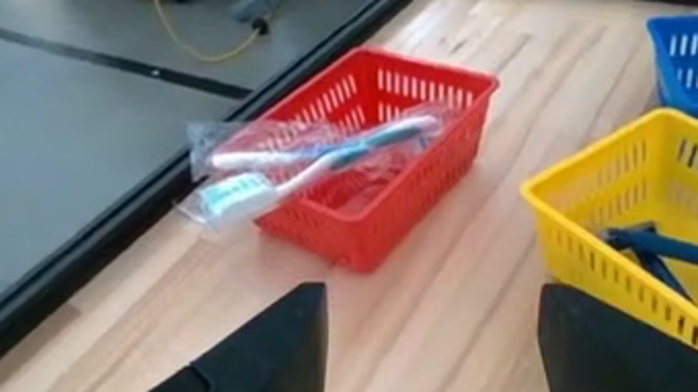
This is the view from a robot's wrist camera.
### Can you tell me whether pixel (323, 191) or pixel (284, 5) is closer to the camera?
(a) pixel (284, 5)
(b) pixel (323, 191)
b

### Can you tell me whether pixel (74, 42) or pixel (678, 62) is closer to the camera?
(a) pixel (678, 62)
(b) pixel (74, 42)
a

### Give me the range from the camera to pixel (167, 44).
(a) 37.4 feet
(b) 18.0 feet
(c) 8.7 feet
(d) 77.7 feet
c

### Pixel (678, 62) and pixel (167, 44): distance?
(a) 12.0 feet
(b) 8.0 feet
(c) 5.3 feet
b

### How far away does pixel (233, 54) sit from the point where this was shot?
(a) 8.2 feet
(b) 15.3 feet
a

### I want to know how far pixel (107, 35) is from the camera.
(a) 9.1 feet
(b) 4.4 feet
(c) 19.0 feet
a

### What is the true 3D distance from pixel (74, 42) to pixel (284, 5)?
(a) 0.4 feet
(b) 0.8 feet
(c) 2.8 feet
(d) 1.5 feet
c

